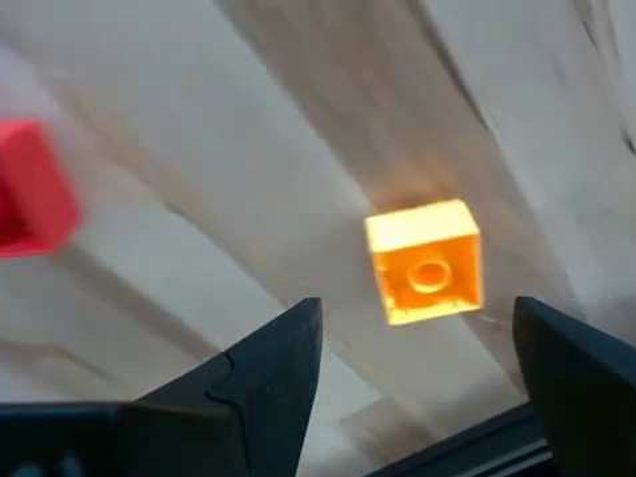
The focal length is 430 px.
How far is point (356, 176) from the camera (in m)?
0.139
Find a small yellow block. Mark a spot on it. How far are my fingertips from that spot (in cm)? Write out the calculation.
Where the fingertips would meet: pixel (424, 314), depth ≈ 10.9 cm
Small yellow block: pixel (426, 261), depth ≈ 13.3 cm
Forward = object depth - fingertip depth = 13.3 - 10.9 = 2.4 cm
Right of the fingertips ≈ 0.3 cm
Down from the fingertips ≈ -1.2 cm
Distance = √(forward² + right² + down²) = √(2.4² + 0.3² + (-1.2)²) = 2.7 cm
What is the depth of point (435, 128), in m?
0.133
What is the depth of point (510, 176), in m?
0.145
